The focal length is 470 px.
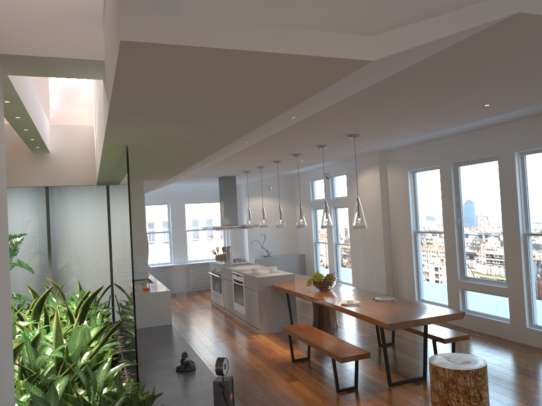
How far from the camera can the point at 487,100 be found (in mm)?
3642

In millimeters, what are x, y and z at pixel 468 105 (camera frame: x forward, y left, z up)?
(3780, -1592, 786)

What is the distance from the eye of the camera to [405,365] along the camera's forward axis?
5.16 metres

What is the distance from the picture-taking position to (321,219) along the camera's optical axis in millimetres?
10823

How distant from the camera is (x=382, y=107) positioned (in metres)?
3.67

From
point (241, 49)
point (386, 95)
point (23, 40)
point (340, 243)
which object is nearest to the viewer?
point (241, 49)

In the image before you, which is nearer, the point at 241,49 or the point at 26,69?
the point at 241,49

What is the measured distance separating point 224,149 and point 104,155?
95 centimetres

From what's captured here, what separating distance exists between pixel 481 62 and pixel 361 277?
22.4 ft

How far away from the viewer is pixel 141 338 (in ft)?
18.0

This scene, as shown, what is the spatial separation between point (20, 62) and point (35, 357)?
6.44ft

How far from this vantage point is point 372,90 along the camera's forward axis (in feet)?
10.3

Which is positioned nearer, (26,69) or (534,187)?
(26,69)

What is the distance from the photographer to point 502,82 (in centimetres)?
312

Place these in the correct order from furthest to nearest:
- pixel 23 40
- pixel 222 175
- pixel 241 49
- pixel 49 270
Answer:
pixel 222 175
pixel 49 270
pixel 23 40
pixel 241 49

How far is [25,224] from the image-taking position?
6175mm

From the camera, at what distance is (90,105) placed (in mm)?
6629

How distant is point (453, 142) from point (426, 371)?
3.37 meters

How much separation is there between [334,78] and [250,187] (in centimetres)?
956

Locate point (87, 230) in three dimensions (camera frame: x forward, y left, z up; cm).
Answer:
(644, 252, -37)

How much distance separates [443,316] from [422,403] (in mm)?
794

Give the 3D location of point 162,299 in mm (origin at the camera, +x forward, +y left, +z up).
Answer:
(6115, 1417, -1258)
